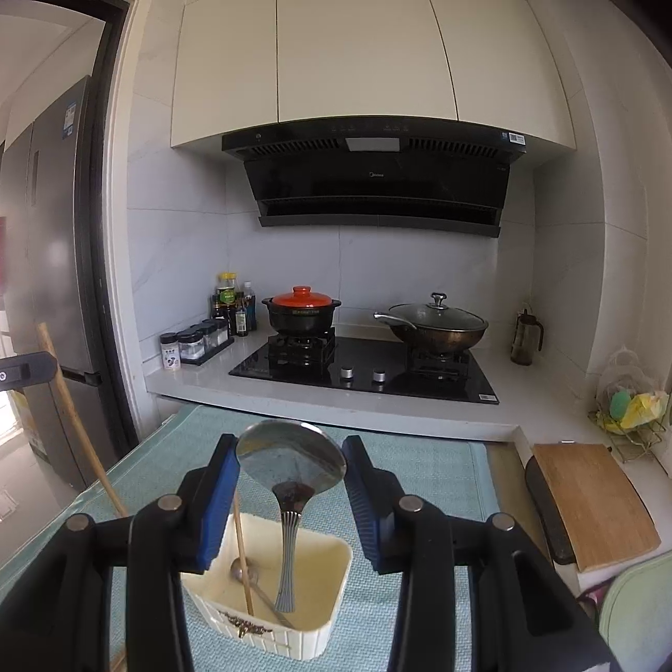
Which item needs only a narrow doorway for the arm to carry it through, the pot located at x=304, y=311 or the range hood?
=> the pot
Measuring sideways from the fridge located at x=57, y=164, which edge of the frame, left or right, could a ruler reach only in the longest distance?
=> right
